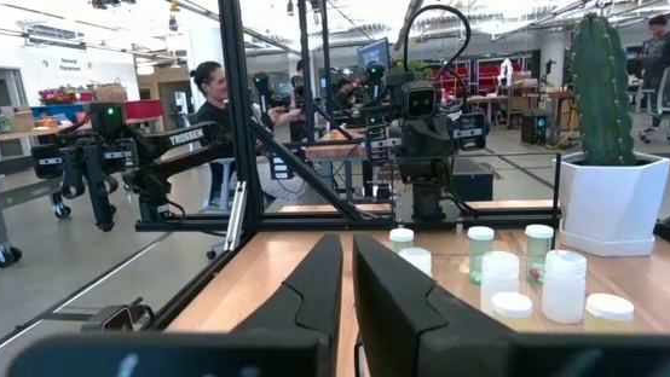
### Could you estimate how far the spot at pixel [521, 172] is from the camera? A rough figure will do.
433 centimeters

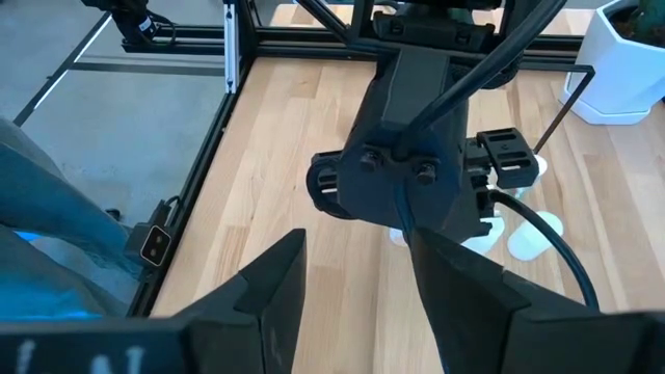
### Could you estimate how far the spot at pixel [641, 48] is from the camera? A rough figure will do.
42 centimeters

